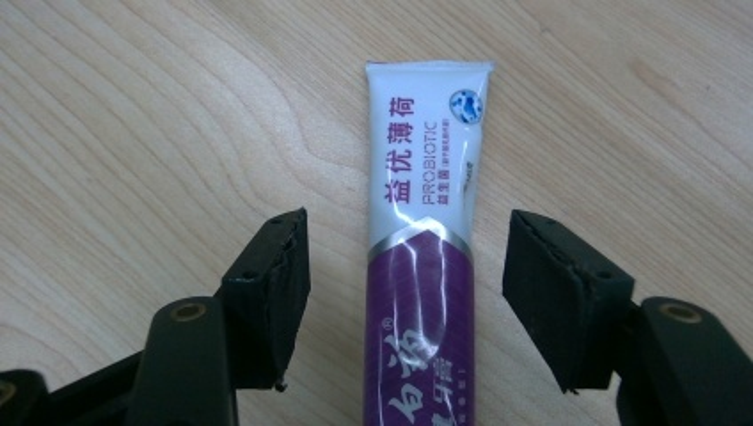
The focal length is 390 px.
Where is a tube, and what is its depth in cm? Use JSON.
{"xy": [427, 102], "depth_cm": 13.1}
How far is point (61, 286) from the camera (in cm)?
13.3
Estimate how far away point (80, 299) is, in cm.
13.2
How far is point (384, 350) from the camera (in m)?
0.11
